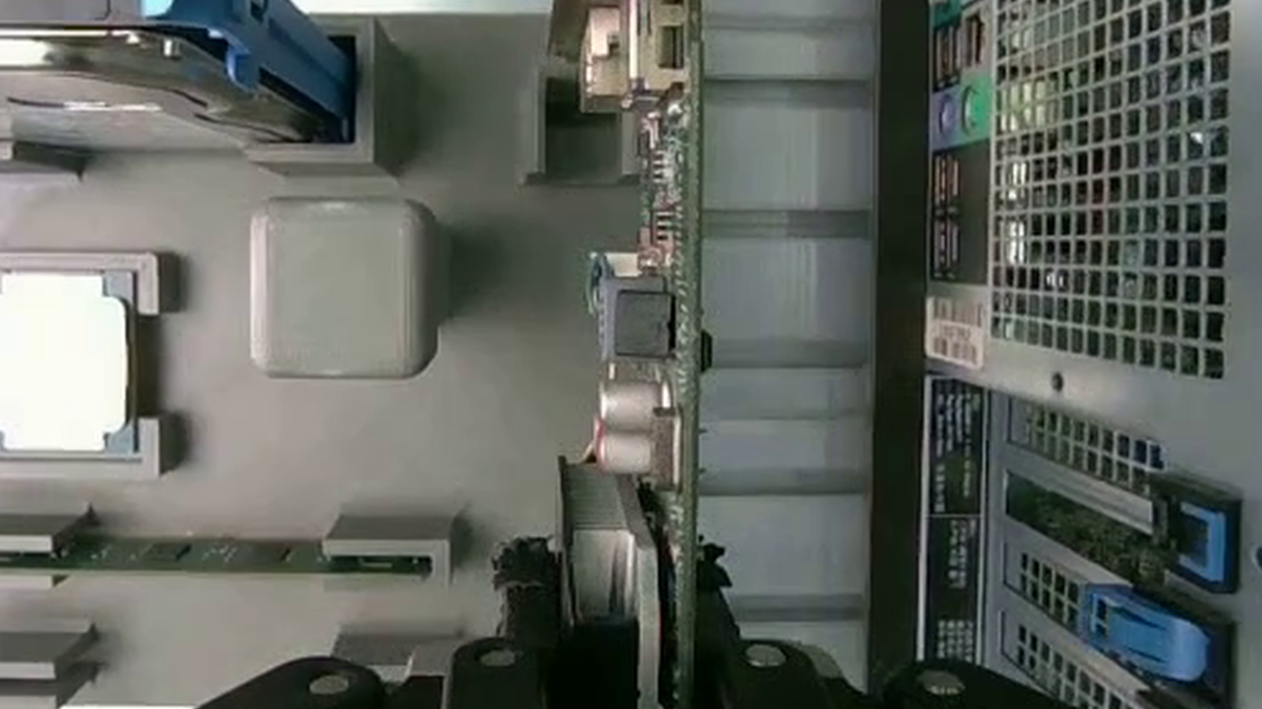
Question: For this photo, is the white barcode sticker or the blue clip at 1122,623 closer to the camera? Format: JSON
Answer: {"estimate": "blue clip"}

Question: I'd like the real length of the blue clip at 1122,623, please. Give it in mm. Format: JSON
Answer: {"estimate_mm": 25}

